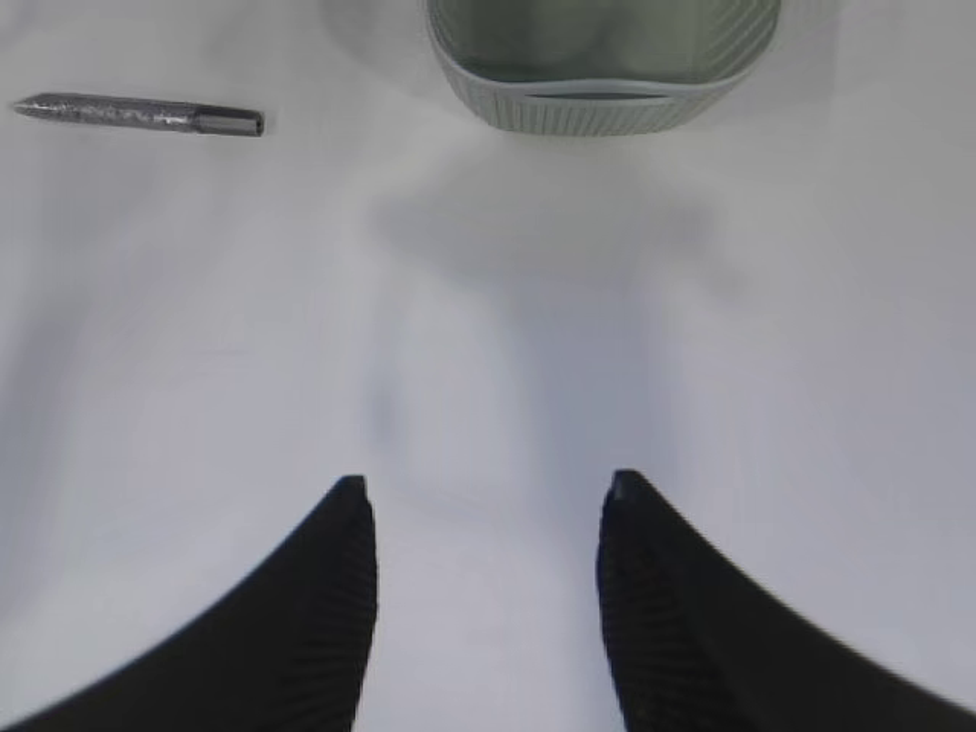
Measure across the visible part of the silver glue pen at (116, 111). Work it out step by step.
Real size ≈ 13.3 cm
Edge pixels: (16, 103), (265, 124)
Size in the image = √((265 - 16)² + (124 - 103)²) = 250 px
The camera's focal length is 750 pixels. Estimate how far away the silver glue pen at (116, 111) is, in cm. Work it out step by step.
Distance = focal length · real size / size in the image = 750 · 13.3 / 250 = 39.9 cm
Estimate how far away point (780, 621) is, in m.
0.077
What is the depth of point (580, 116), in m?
0.344
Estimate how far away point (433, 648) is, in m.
0.377
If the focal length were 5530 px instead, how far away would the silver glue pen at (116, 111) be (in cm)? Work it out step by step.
Distance = focal length · real size / size in the image = 5530 · 13.3 / 250 = 294.2 cm
